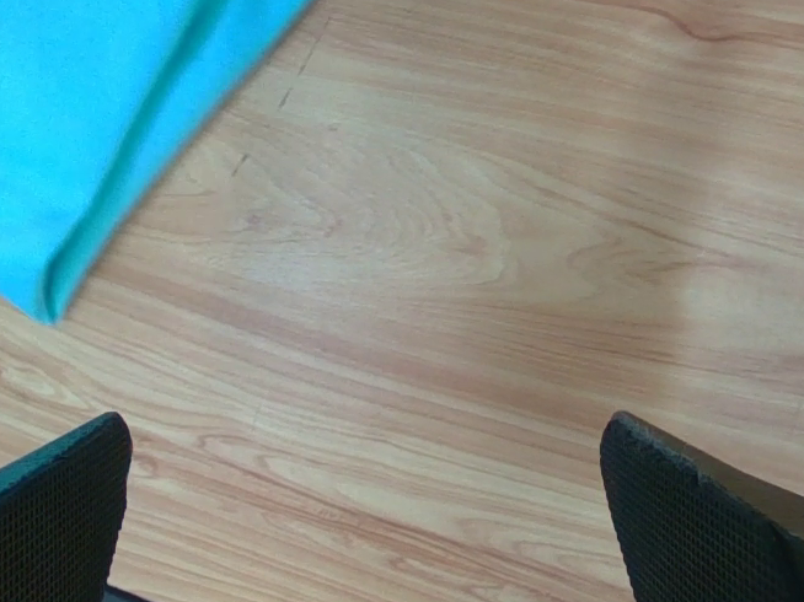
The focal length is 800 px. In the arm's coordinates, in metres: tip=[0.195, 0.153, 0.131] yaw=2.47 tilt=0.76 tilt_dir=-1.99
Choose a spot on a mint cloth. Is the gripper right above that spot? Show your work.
Mint cloth: at (3, 38)
Going straight down, the gripper lands at: (458, 330)
Offset right in the image ≈ -0.161 m
Offset up in the image ≈ 0.102 m
Image right, in the arm's axes = (cos(yaw), sin(yaw)) = (cos(2.47), sin(2.47)) = (-0.783, 0.622)
Image up, in the arm's axes = (-sin(yaw), cos(yaw)) = (-0.622, -0.783)
Move = offset right × image right + offset up × image up = -0.161 × (-0.783, 0.622) + 0.102 × (-0.622, -0.783) = (0.063, -0.180) m
New position = tip + move = (0.195, 0.153) + (0.063, -0.180) = (0.258, -0.027) m
Distance to move = √(0.063² + (-0.180)²) = 0.191 m
Lined up (within 0.02 m)? 0.191 ≥ 0.02, so no
